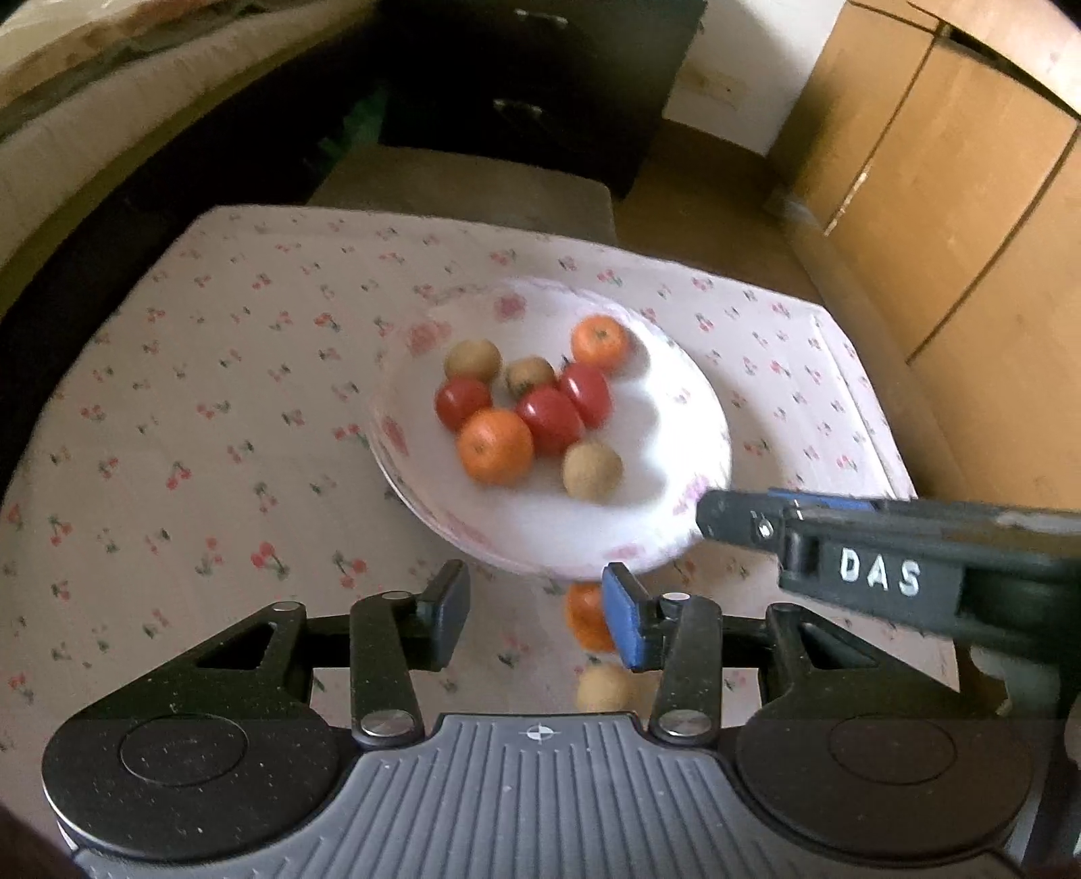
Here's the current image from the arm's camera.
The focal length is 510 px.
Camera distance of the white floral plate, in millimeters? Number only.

279

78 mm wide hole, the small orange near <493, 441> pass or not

yes

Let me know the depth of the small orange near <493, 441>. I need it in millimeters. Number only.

221

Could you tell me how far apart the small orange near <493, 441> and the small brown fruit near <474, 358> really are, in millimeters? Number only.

56

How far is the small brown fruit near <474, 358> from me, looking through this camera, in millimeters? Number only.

254

